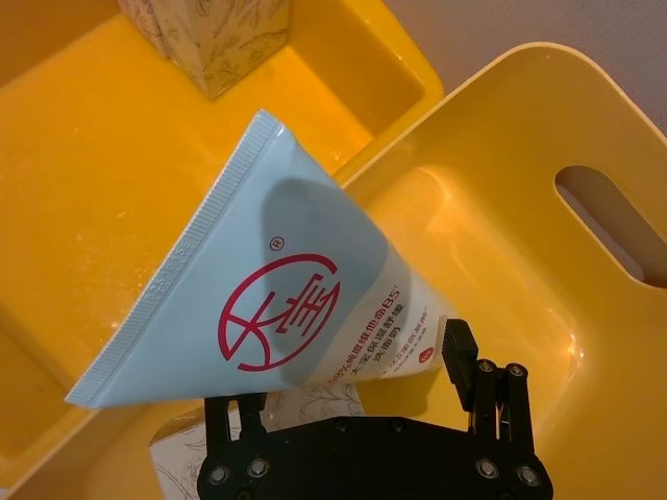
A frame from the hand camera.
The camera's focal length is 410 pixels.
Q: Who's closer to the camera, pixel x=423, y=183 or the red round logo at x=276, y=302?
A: Should be the red round logo at x=276, y=302.
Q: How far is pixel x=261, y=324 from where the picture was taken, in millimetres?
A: About 112 mm.
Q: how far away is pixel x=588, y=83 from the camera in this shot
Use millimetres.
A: About 160 mm.
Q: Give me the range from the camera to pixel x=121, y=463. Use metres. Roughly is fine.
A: 0.22 m or so.
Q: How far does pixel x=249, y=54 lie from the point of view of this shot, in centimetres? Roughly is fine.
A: 23 cm from the camera.
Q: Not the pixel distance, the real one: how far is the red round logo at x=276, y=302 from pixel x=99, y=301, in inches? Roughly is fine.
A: That's roughly 6 in.
